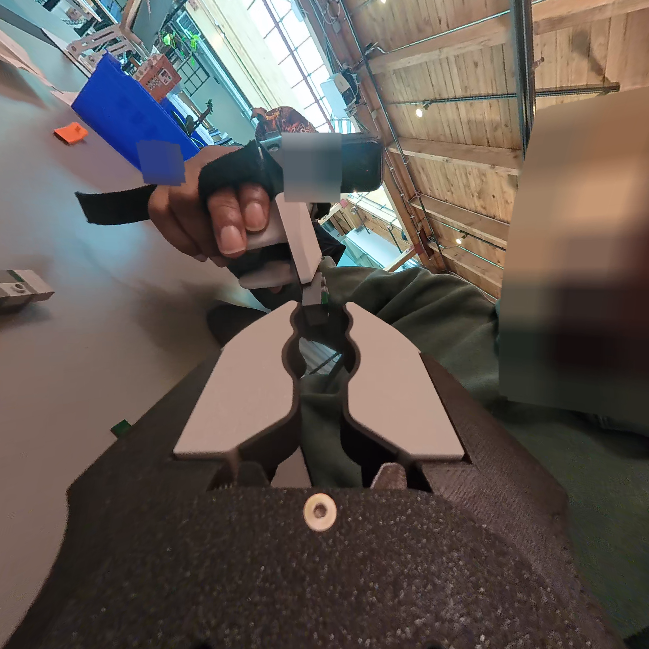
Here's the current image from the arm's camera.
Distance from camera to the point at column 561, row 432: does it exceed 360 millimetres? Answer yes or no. no
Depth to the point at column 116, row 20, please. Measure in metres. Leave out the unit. 4.038
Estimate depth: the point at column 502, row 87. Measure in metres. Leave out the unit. 2.816
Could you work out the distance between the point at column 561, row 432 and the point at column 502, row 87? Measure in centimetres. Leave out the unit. 397.5
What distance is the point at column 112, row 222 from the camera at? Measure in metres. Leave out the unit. 0.200
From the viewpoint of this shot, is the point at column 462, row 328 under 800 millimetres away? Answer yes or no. yes
